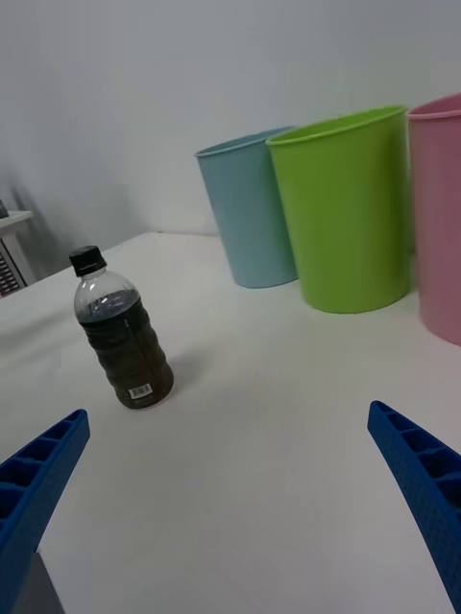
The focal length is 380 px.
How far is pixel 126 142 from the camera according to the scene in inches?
40.31

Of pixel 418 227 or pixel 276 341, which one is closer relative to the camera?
pixel 418 227

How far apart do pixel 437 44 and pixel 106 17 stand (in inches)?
28.69

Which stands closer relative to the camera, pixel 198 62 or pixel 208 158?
pixel 208 158

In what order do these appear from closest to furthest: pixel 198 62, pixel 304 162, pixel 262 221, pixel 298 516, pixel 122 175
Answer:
pixel 298 516 → pixel 304 162 → pixel 262 221 → pixel 198 62 → pixel 122 175

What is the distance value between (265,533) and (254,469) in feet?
0.183

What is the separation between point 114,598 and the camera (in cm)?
25.3

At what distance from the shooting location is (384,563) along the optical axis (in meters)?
0.230

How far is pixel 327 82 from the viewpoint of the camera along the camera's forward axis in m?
0.557

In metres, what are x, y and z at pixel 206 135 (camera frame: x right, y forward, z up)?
(-0.041, 0.792, 0.367)

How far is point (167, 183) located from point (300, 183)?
634 millimetres

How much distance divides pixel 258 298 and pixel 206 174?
20.3 centimetres

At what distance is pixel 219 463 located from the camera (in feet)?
1.085

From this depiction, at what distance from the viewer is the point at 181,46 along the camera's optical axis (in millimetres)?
720

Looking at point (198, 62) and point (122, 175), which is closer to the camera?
point (198, 62)

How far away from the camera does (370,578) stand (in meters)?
0.225

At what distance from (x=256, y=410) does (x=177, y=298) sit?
0.339 meters

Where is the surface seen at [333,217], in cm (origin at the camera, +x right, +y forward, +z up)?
(12.1, 42.6, 10.5)

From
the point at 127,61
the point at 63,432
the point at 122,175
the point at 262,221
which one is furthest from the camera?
the point at 122,175

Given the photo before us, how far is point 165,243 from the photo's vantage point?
1030mm

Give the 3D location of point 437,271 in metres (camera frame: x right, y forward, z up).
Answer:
(0.207, 0.368, 0.038)

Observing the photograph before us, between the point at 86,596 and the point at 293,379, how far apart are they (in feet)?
0.836

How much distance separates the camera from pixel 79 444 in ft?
0.427
